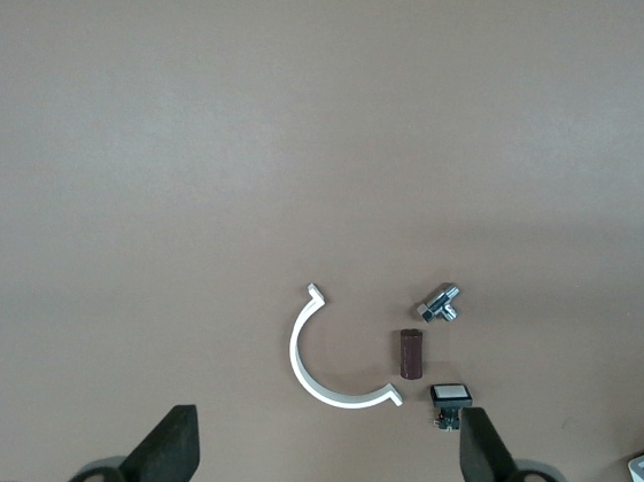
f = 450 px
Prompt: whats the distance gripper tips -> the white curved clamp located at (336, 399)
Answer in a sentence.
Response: From the fingertips, the distance to the white curved clamp located at (336, 399) comes to 0.448 m.

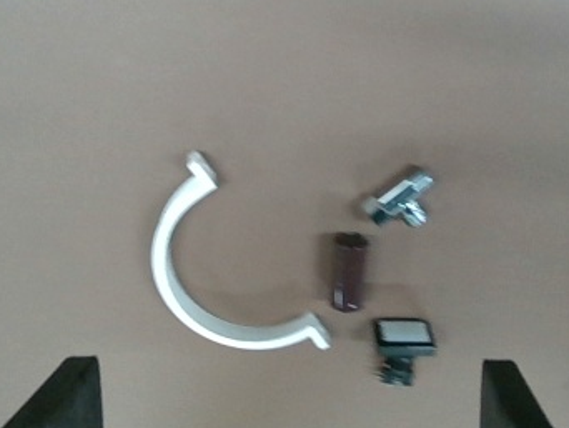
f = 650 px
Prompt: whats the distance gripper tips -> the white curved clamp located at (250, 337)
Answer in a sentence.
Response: From the fingertips, the distance to the white curved clamp located at (250, 337) comes to 0.405 m.

